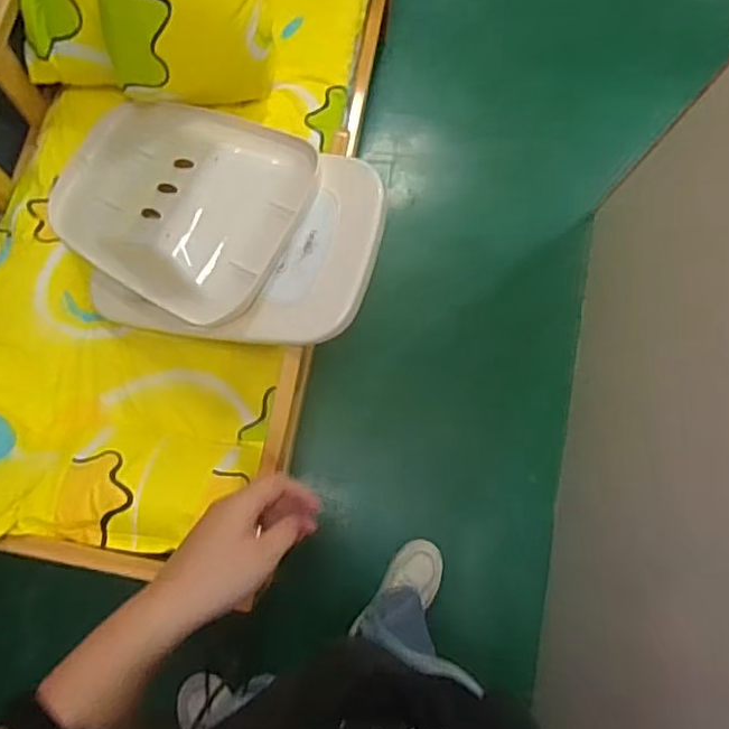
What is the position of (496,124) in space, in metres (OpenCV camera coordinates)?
(0.372, -0.671, 1.812)

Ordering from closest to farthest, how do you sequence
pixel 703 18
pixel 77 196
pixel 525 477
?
pixel 77 196 < pixel 525 477 < pixel 703 18

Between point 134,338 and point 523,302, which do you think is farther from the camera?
point 523,302

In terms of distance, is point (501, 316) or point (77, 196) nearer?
point (77, 196)

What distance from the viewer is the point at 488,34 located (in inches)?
75.85

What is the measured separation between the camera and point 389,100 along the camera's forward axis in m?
1.761

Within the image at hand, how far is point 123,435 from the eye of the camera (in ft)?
3.352

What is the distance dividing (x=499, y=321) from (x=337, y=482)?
1.747 ft

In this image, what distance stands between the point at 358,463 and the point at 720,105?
992 millimetres

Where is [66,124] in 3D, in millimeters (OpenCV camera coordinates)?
(-590, -476, 1279)

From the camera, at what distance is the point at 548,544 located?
144.1 centimetres

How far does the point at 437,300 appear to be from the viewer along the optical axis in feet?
5.158

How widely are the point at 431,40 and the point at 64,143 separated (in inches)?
46.65

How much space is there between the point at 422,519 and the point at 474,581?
0.556ft

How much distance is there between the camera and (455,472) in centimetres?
152.1

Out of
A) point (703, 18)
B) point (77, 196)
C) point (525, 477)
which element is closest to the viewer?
point (77, 196)

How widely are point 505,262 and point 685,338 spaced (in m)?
0.546

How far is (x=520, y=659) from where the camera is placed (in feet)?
4.589

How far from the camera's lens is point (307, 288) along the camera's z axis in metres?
1.003

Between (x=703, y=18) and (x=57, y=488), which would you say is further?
(x=703, y=18)

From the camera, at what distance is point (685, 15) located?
69.90 inches

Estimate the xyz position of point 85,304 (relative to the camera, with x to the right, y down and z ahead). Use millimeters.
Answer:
(-498, -109, 1171)

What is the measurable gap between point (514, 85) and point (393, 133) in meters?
0.502
